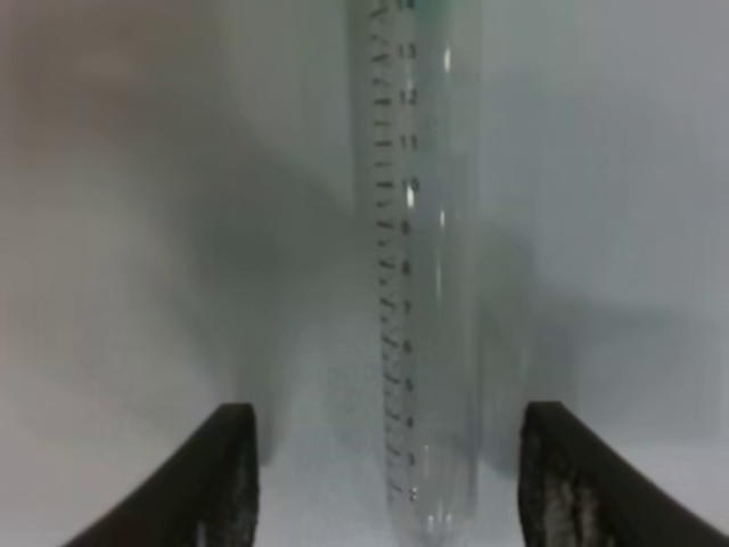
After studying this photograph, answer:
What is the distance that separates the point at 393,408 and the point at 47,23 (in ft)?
0.282

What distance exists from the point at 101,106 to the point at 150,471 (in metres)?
0.064

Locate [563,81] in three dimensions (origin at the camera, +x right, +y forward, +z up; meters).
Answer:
(0.032, 0.115, 0.032)

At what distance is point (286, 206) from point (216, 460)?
1.74 inches

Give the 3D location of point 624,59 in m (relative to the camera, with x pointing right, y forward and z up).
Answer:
(0.042, 0.114, 0.035)

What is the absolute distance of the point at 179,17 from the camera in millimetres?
114

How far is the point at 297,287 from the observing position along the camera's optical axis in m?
0.120

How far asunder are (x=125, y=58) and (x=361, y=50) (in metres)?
0.039

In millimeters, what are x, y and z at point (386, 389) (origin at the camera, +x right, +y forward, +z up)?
(4, 121, -20)

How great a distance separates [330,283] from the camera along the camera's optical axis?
12.0cm

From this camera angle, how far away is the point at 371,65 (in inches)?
4.39

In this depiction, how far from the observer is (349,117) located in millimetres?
116

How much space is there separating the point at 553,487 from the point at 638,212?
0.048 meters

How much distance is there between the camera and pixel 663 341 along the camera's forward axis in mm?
121

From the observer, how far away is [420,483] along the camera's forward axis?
12.2 centimetres

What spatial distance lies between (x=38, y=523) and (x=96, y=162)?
0.066 m

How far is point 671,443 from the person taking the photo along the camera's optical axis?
0.406 feet

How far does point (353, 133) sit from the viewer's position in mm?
116
